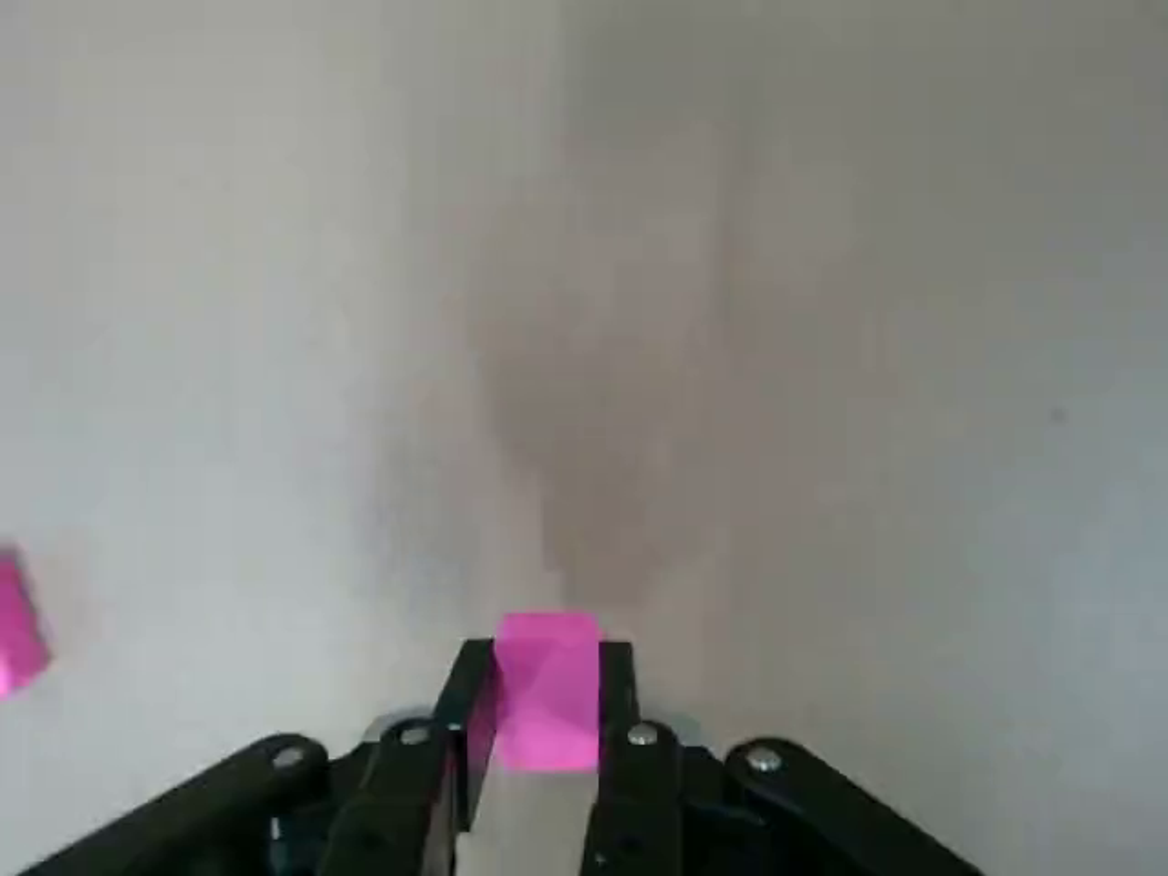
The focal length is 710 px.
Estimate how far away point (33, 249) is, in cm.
18.2
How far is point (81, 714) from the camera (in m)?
0.213
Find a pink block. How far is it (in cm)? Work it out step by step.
Pixel: (544, 652)
Opposite edges: (547, 614), (547, 771)
Apparent size = 771 - 614 = 157 px
Physical size ≈ 3.3 cm
Depth = focal length × physical size / apparent size = 710 × 3.3 / 157 = 14.9 cm
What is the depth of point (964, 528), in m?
0.192
